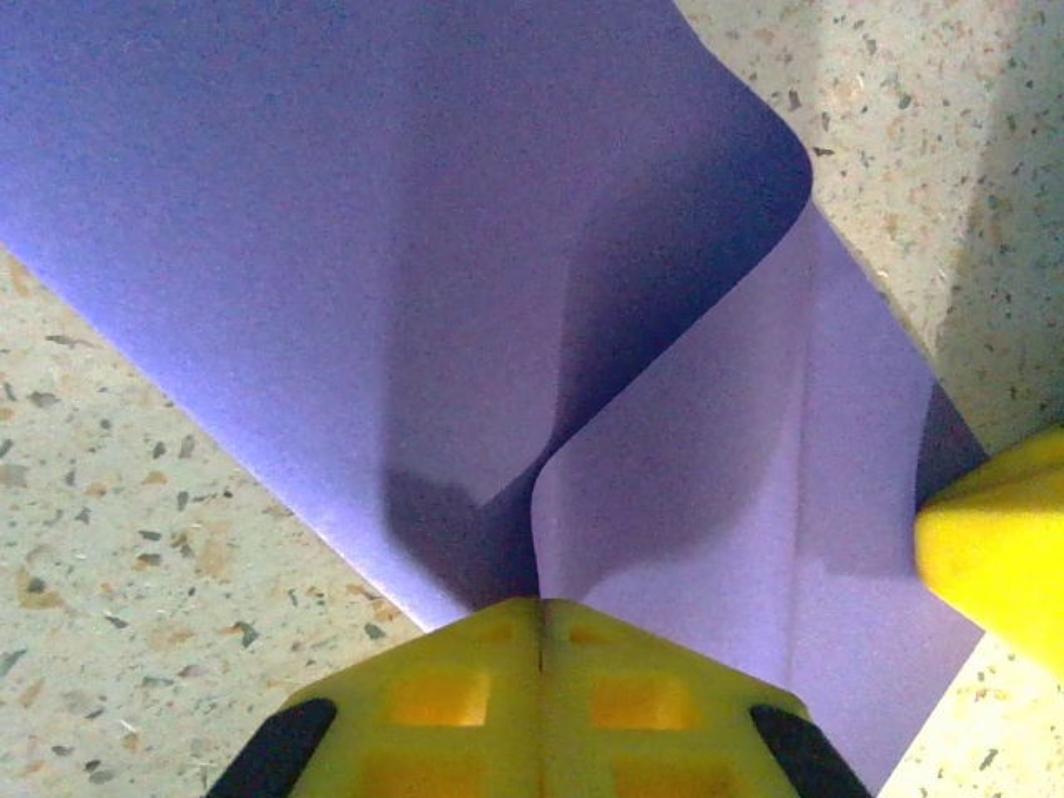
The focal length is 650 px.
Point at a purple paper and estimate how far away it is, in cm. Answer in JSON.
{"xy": [404, 240], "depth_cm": 9.0}
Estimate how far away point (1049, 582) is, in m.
0.097
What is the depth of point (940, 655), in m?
0.125
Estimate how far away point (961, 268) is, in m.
0.123
